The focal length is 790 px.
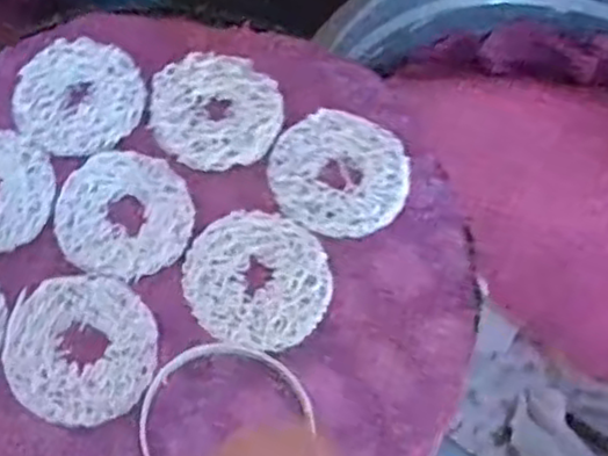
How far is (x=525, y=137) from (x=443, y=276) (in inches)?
8.93

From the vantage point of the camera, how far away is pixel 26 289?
16.70 inches

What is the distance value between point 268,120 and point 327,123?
1.43 inches

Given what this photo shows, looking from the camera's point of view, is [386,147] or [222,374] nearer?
[222,374]

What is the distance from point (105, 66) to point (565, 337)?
1.190 ft

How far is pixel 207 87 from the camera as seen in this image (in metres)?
0.495

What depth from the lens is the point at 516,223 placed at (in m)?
0.621

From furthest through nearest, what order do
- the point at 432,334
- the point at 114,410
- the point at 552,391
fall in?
1. the point at 552,391
2. the point at 432,334
3. the point at 114,410

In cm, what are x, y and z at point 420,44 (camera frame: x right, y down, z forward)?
(8.9, -14.7, 64.5)

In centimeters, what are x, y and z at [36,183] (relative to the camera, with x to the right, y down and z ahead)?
(-16.1, -2.6, 45.2)

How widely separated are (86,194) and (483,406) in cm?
33.6

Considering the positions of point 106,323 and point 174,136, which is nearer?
point 106,323

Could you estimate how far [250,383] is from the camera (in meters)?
0.428

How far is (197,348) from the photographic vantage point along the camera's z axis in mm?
429

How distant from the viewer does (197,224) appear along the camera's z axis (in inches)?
18.03

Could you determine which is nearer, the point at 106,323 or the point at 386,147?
the point at 106,323

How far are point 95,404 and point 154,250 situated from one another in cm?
9.3

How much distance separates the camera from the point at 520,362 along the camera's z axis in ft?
2.040

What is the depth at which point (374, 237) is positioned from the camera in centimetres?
47.3

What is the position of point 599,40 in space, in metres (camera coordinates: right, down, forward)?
(0.226, -0.150, 0.667)

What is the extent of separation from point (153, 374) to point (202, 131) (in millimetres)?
152

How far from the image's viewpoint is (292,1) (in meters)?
0.671

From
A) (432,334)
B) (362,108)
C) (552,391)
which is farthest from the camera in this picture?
(552,391)
